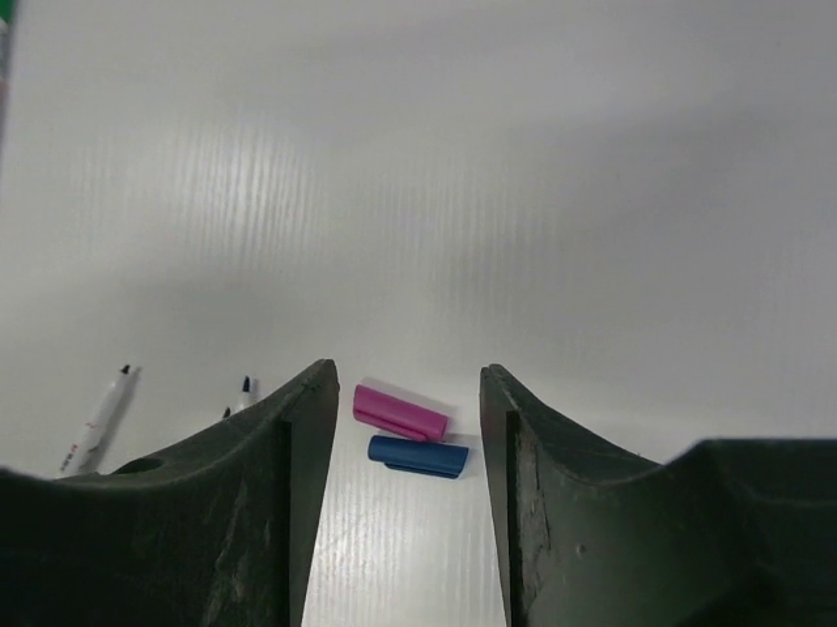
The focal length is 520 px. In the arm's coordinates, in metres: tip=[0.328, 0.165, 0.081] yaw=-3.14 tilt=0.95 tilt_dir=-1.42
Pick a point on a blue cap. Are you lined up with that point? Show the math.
Blue cap: at (425, 457)
Spot straight below the gripper: (454, 358)
Offset right in the picture: about -0.011 m
Offset up in the picture: about -0.041 m
Picture right, in the arm's axes = (cos(yaw), sin(yaw)) = (cos(-3.14), sin(-3.14)) = (-1.000, -0.002)
Picture up, in the arm's axes = (-sin(yaw), cos(yaw)) = (0.002, -1.000)
Move = offset right * picture right + offset up * picture up = -0.011 * (-1.000, -0.002) + (-0.041) * (0.002, -1.000) = (0.011, 0.041) m
New position = tip + move = (0.328, 0.165) + (0.011, 0.041) = (0.339, 0.206) m
Length of the move = sqrt(0.011^2 + 0.041^2) = 0.042 m
Lined up (within 0.02 m)? 0.042 >= 0.02, so no
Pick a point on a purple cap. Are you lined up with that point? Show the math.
Purple cap: at (406, 418)
Spot straight below the gripper: (454, 358)
Offset right in the picture: about -0.019 m
Offset up in the picture: about -0.025 m
Picture right, in the arm's axes = (cos(yaw), sin(yaw)) = (cos(-3.14), sin(-3.14)) = (-1.000, -0.002)
Picture up, in the arm's axes = (-sin(yaw), cos(yaw)) = (0.002, -1.000)
Move = offset right * picture right + offset up * picture up = -0.019 * (-1.000, -0.002) + (-0.025) * (0.002, -1.000) = (0.019, 0.025) m
New position = tip + move = (0.328, 0.165) + (0.019, 0.025) = (0.347, 0.190) m
Length of the move = sqrt(0.019^2 + 0.025^2) = 0.031 m
Lined up (within 0.02 m)? 0.031 >= 0.02, so no
